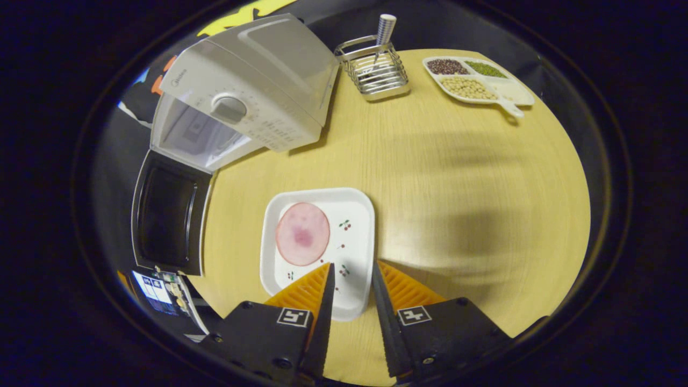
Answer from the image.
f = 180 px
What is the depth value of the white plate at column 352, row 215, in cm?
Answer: 18.3 cm
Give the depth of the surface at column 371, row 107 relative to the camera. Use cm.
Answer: 22.2 cm
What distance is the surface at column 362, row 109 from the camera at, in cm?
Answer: 22.8 cm
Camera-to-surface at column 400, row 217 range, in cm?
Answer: 16.3 cm
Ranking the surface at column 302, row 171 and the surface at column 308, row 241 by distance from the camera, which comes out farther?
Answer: the surface at column 302, row 171
